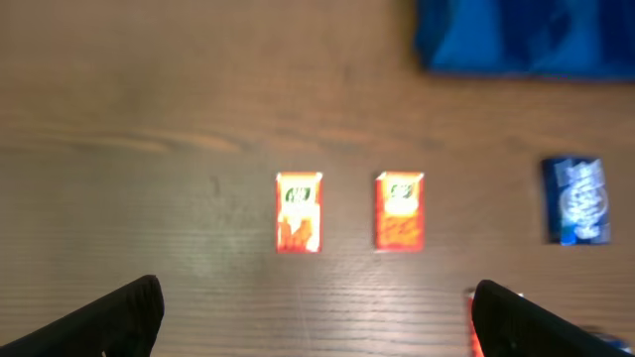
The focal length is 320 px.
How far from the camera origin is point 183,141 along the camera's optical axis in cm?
27.8

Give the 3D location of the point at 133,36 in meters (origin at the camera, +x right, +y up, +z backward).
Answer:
(-0.161, 0.131, -0.290)

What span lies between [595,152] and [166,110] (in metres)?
0.401

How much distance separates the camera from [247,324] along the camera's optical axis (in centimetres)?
25.7

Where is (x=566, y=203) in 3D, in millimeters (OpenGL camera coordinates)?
(216, -21, -269)

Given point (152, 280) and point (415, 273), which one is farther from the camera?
point (415, 273)

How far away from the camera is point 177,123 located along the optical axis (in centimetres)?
28.0

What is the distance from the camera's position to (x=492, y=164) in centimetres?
29.4

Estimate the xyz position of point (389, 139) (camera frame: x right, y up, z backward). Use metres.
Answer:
(0.071, 0.036, -0.291)

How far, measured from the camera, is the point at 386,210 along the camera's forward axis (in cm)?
26.6

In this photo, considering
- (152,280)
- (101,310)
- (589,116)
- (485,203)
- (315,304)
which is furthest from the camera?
(589,116)

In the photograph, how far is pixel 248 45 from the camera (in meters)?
0.297

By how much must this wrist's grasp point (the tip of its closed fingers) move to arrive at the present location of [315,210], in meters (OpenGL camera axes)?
(0.003, 0.010, -0.167)

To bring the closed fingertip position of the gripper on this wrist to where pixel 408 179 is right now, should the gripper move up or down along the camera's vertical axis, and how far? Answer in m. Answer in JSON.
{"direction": "up", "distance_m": 0.035}

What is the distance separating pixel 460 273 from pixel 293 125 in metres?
0.195

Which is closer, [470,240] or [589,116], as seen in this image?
[470,240]

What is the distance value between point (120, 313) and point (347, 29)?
29.9 cm

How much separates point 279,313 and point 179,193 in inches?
5.10

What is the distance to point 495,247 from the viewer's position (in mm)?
282

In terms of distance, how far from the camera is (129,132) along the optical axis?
276 millimetres

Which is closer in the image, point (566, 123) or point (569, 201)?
point (569, 201)

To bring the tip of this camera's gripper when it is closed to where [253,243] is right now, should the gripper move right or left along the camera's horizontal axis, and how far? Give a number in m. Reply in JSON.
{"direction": "left", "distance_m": 0.048}

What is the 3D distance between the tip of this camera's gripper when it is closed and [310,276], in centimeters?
17.6

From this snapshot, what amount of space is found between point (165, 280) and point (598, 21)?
46.0 cm

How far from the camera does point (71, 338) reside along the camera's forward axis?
0.067 meters

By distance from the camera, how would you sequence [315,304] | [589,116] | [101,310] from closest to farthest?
[101,310], [315,304], [589,116]

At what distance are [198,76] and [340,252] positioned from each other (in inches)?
7.86
